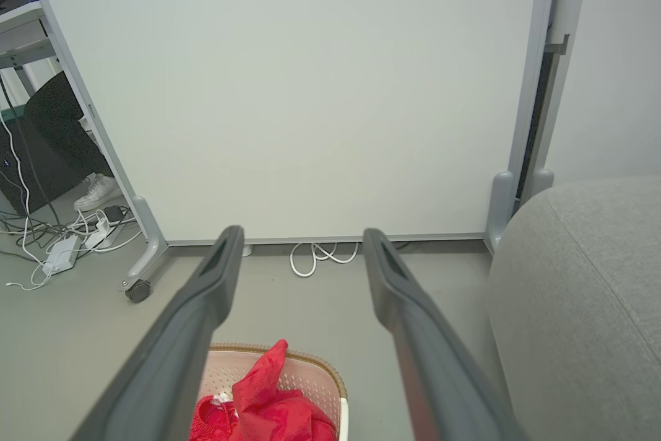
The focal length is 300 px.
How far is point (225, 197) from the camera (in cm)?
83.0
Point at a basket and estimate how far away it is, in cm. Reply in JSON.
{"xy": [309, 375], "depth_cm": 46.2}
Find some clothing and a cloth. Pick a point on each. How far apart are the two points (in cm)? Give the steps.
Clothing: at (53, 112), depth ≈ 131.6 cm
Cloth: at (281, 420), depth ≈ 40.5 cm
Offset across the image ≈ 133.2 cm
Depth offset = 131.6 − 40.5 = 91.1 cm
Total distance = √(offset across the image² + depth offset²) = √(133.2² + 91.1²) = 161.4 cm
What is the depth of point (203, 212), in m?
0.872
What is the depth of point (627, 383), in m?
0.206
